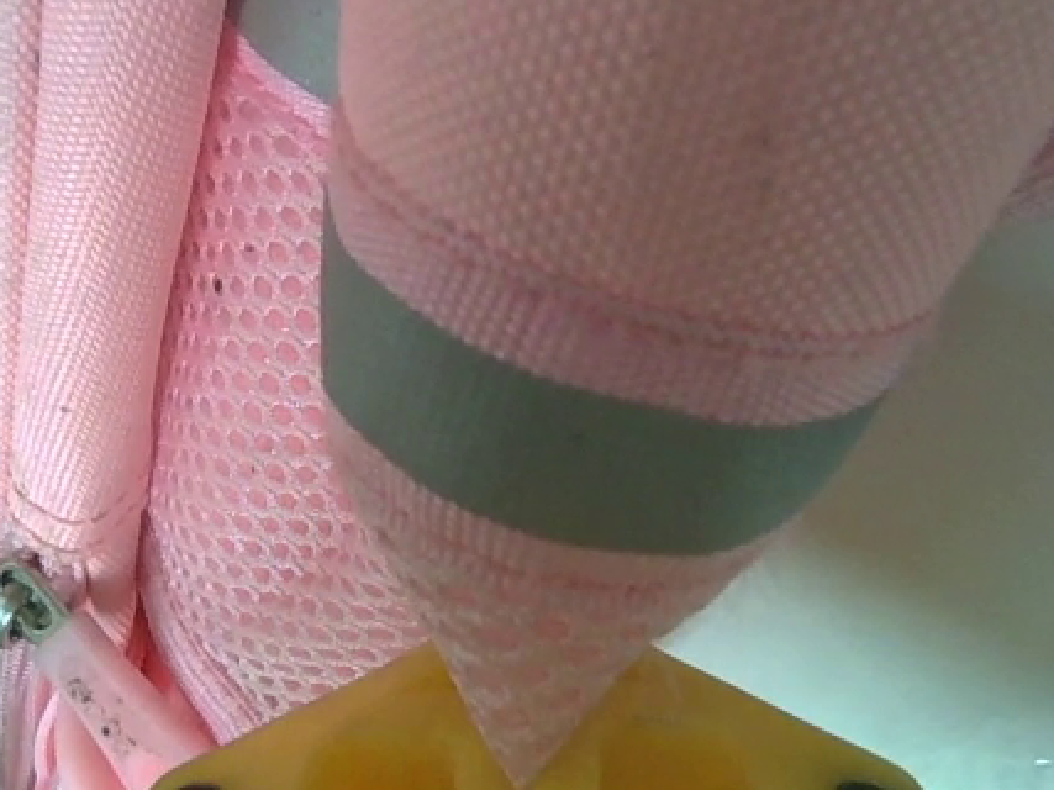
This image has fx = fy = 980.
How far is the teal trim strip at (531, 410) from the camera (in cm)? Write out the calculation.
True span ≈ 3.4 cm
Edges: (325, 337), (800, 505)
Span in the image = √((800 − 325)² + (505 − 337)²) = 504 px
Distance = focal length × true span / span in the image = 980 × 3.4 / 504 = 6.6 cm
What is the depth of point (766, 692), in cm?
10.8
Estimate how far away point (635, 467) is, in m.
0.062
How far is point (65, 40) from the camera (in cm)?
8.8
